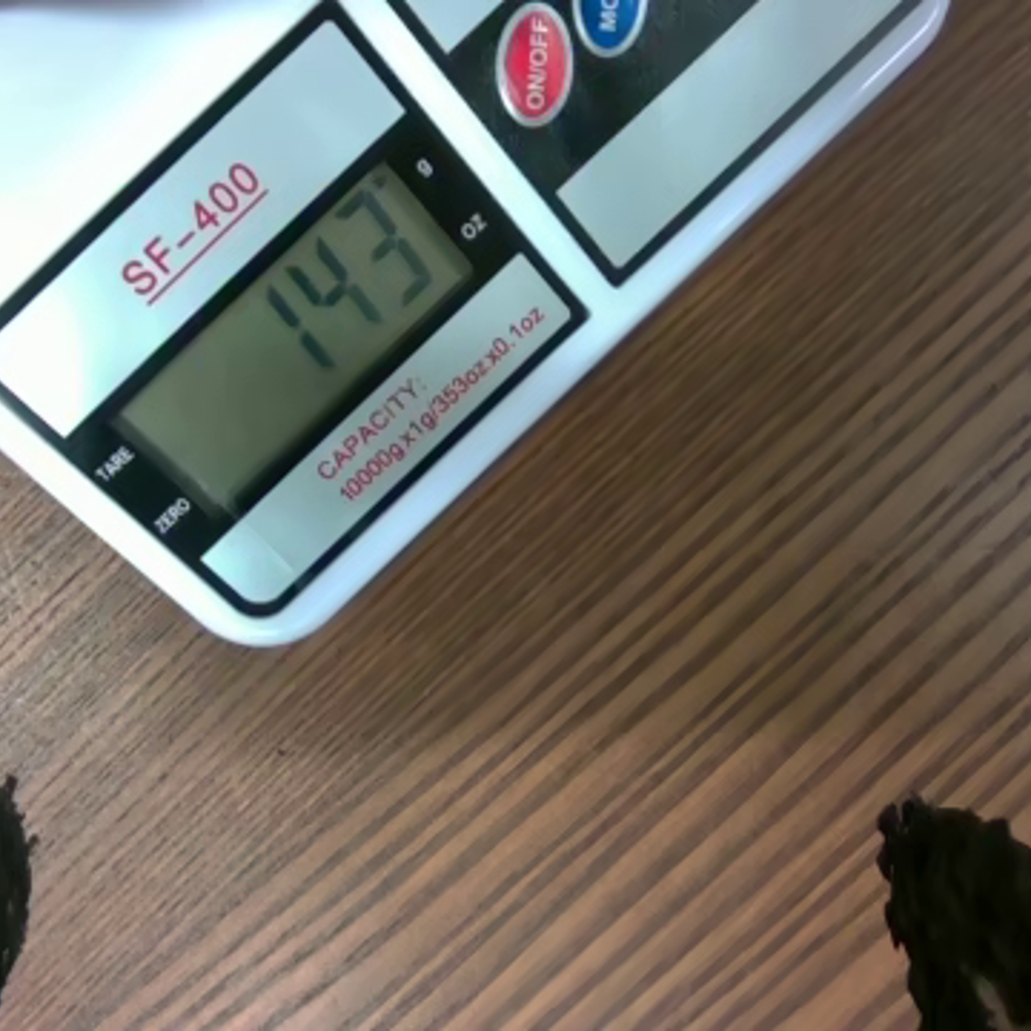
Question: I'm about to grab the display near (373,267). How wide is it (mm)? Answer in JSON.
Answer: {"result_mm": 19}

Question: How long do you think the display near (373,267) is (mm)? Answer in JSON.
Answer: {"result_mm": 51}

